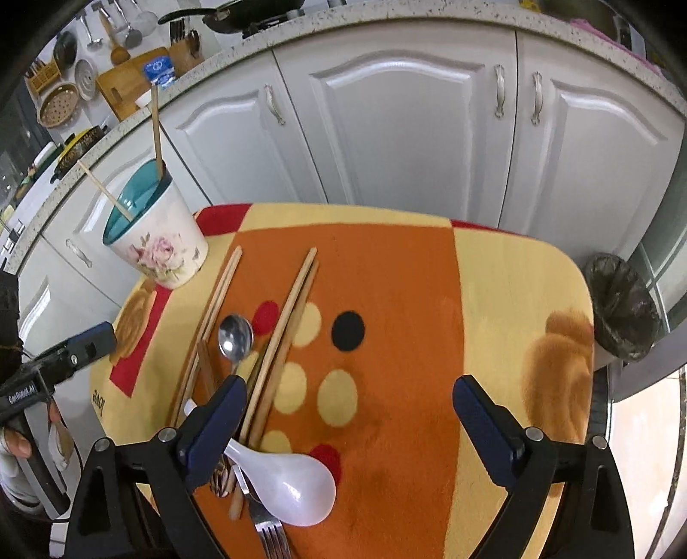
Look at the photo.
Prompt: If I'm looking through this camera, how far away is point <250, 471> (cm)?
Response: Roughly 13.2 centimeters.

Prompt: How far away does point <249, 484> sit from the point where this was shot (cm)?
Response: Roughly 15.1 centimeters.

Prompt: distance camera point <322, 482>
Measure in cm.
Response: Roughly 13.7 centimeters.

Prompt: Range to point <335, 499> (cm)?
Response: Roughly 14.3 centimeters.

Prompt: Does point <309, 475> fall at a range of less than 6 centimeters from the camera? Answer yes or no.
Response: No.

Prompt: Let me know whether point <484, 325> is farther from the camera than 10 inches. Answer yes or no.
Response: No.

